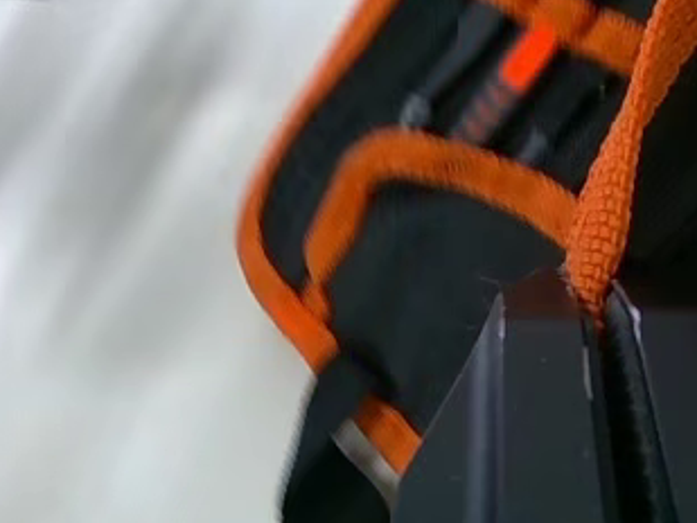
Need depth of the spot at pixel (109, 397) from the camera. Reply in plain English.
0.245 m from the camera.
Need depth of the spot at pixel (567, 431) from the camera. Reply in plain English.
0.063 m from the camera.
Need depth of the spot at pixel (159, 424) from the camera. Reply in plain English.
0.227 m from the camera.
Need depth of the spot at pixel (222, 93) from the camera. Reply in plain English.
0.267 m from the camera.
Need depth of the spot at pixel (213, 224) from the camera. Reply in plain English.
0.244 m from the camera.
Need depth of the spot at pixel (262, 303) from the camera. Reply in plain English.
0.214 m from the camera.
distance from camera to the spot at pixel (102, 210)? Reply in plain English.
Somewhere near 0.284 m.
Tell me the distance between the spot at pixel (222, 93) and the spot at pixel (102, 210). Reply in plain English.
Straight line: 0.053 m.
